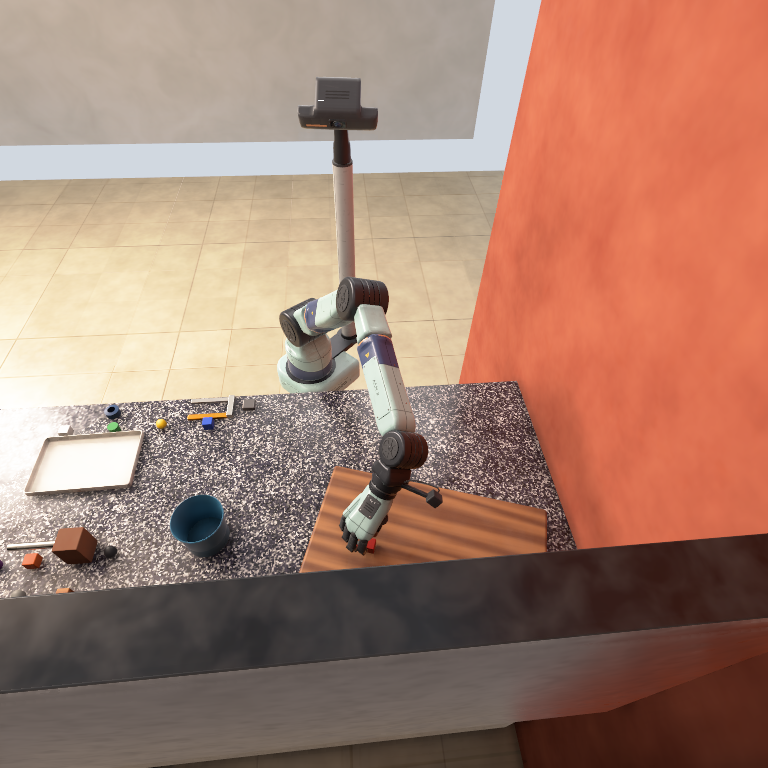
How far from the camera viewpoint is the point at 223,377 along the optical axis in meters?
2.606

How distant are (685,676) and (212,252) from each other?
3397mm

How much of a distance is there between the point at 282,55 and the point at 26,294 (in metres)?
2.749

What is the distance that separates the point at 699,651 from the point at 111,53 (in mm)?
5132

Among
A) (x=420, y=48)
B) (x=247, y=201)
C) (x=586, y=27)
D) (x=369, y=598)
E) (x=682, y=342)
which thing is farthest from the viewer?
(x=420, y=48)

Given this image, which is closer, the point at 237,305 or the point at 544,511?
the point at 544,511

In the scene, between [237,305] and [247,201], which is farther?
[247,201]

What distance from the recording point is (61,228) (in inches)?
137.59

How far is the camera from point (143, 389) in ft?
8.328

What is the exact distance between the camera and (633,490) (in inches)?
34.15

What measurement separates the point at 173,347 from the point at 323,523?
79.62 inches

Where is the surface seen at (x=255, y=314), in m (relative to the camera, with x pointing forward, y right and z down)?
(2.942, -0.781, -0.422)

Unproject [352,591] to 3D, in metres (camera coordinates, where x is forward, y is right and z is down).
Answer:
(0.407, -0.026, 0.174)

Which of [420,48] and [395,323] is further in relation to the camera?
[420,48]

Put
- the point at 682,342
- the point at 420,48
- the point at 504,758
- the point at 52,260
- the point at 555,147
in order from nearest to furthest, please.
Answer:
the point at 682,342 → the point at 555,147 → the point at 504,758 → the point at 52,260 → the point at 420,48

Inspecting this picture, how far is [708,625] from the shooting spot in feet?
1.327

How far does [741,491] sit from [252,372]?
233.7 cm

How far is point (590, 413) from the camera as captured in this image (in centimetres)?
100.6

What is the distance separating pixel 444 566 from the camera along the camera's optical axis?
1.387 feet

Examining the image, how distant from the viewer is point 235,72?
4.063 metres

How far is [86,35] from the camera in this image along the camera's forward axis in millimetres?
3783

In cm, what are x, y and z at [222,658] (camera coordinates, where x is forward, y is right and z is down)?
(37.3, -12.4, 21.1)

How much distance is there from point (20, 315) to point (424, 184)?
303.7 cm
